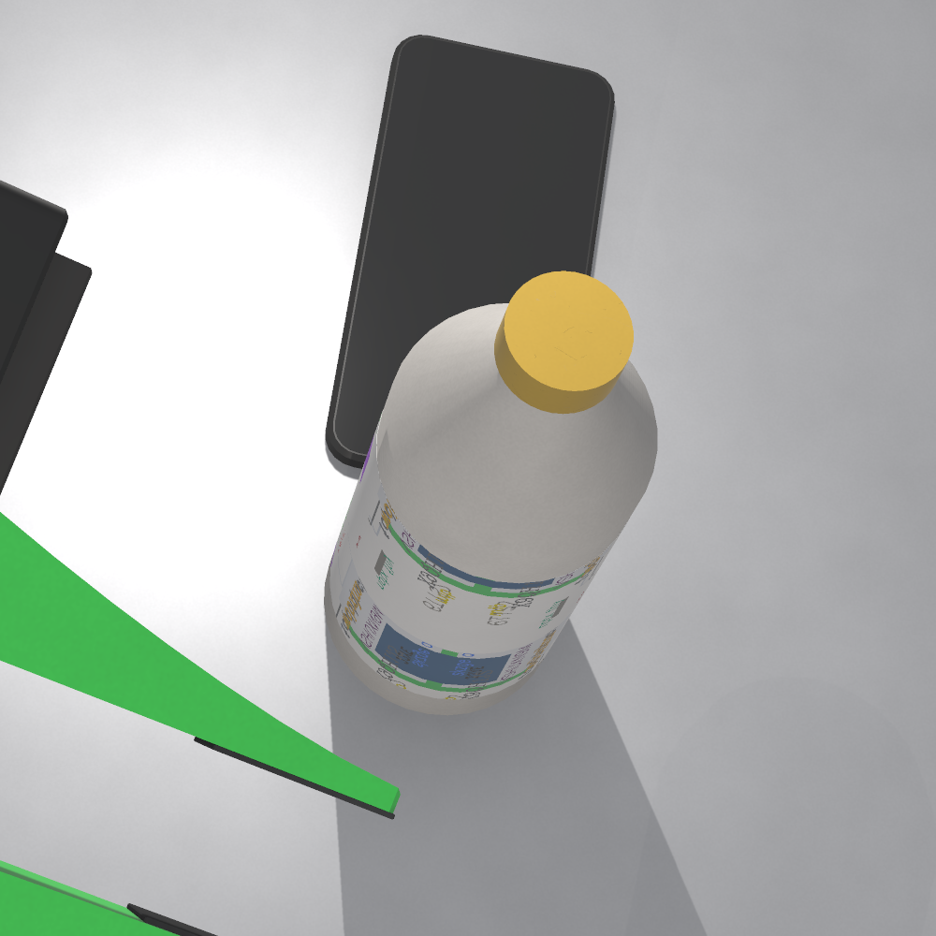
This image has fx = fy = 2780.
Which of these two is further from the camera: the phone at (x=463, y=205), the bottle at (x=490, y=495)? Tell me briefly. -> It would be the phone.
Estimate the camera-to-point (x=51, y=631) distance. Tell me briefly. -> Maybe 35.8 centimeters.
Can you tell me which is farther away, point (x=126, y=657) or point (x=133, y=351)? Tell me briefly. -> I think point (x=133, y=351).
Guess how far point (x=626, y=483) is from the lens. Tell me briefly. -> Depth: 67.0 centimeters.
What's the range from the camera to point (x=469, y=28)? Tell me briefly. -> The camera is 87.3 centimeters from point (x=469, y=28).
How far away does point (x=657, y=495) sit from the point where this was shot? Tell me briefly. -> Roughly 82.3 centimeters.
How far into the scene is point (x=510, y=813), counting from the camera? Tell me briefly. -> Depth: 77.8 centimeters.
